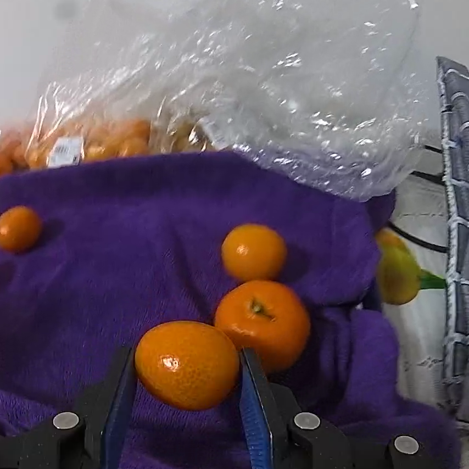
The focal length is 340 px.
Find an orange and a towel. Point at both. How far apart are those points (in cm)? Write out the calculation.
Orange: pixel (186, 363), depth ≈ 10.2 cm
Towel: pixel (126, 255), depth ≈ 22.6 cm
Offset in the image plane ≈ 5.7 cm
Depth offset = 22.6 − 10.2 = 12.4 cm
Straight-line distance = √(offset in the image plane² + depth offset²) = √(5.7² + 12.4²) = 13.6 cm
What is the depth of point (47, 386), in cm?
16.4
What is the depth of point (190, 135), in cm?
27.8
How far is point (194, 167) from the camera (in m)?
0.246
